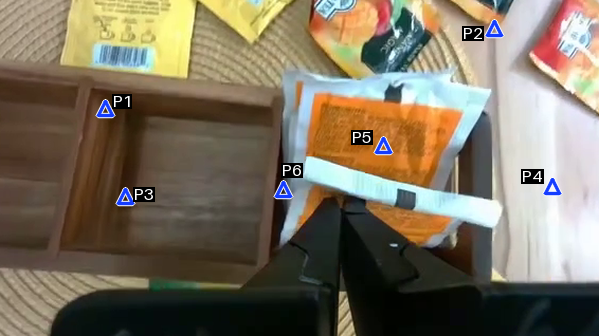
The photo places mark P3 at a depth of 18 centimetres.
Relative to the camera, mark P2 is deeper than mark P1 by 5 centimetres.
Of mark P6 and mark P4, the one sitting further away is mark P4.
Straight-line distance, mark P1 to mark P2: 22 centimetres.
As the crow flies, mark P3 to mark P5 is 13 centimetres.
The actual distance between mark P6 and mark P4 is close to 17 centimetres.
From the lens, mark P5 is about 12 centimetres away.
